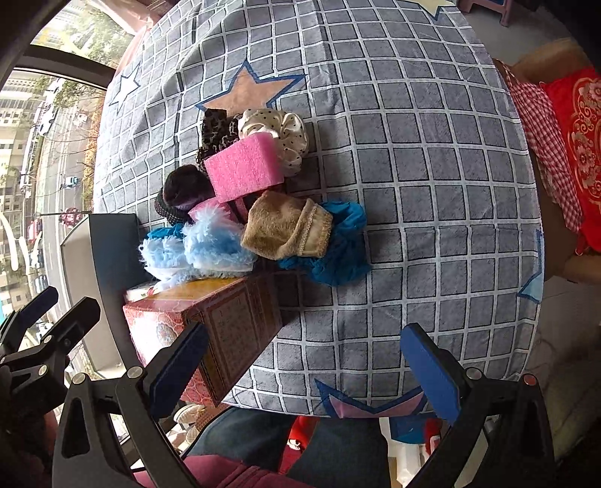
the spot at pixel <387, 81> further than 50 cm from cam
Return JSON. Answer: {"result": false}
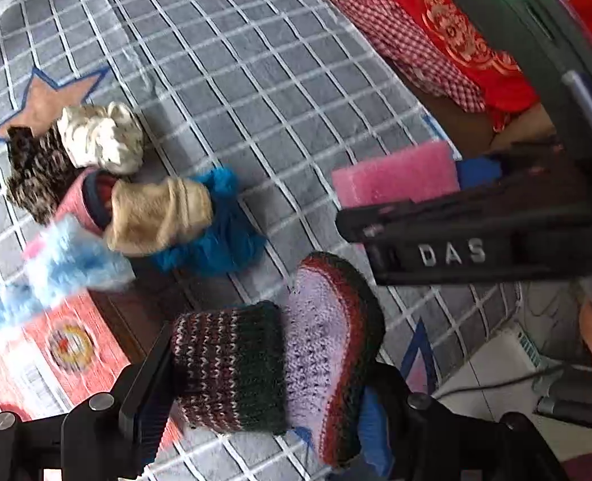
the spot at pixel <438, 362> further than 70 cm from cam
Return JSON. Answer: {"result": false}
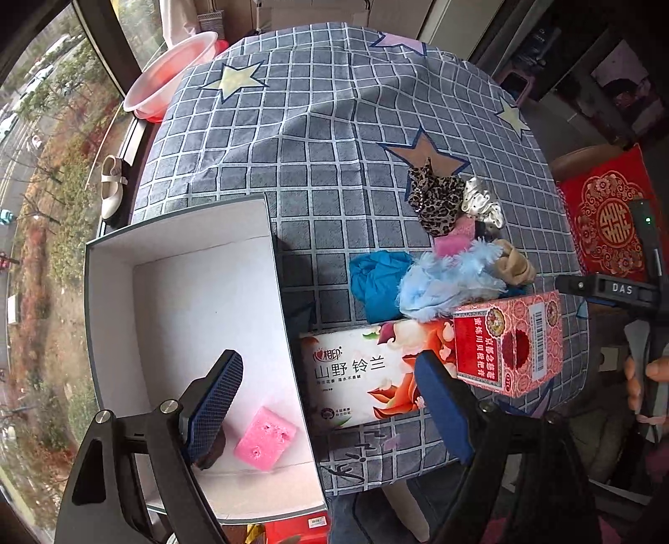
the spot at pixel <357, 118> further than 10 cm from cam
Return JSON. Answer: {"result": true}
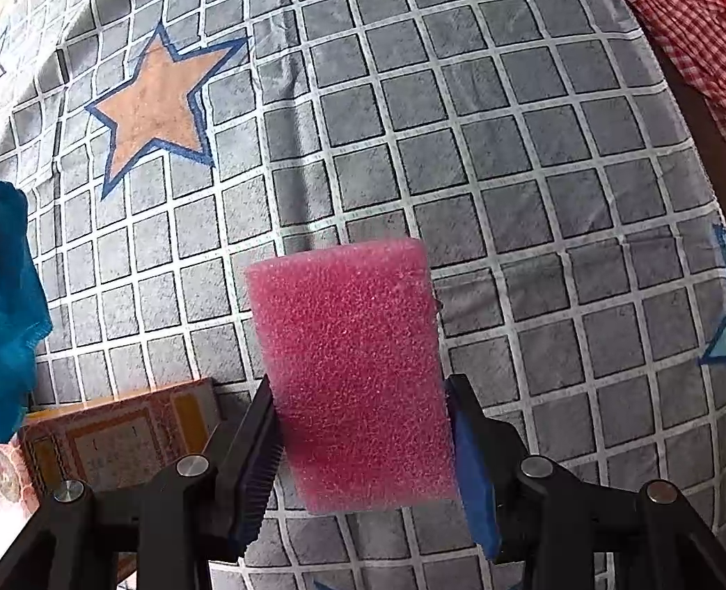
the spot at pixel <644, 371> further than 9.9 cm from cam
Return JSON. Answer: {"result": true}
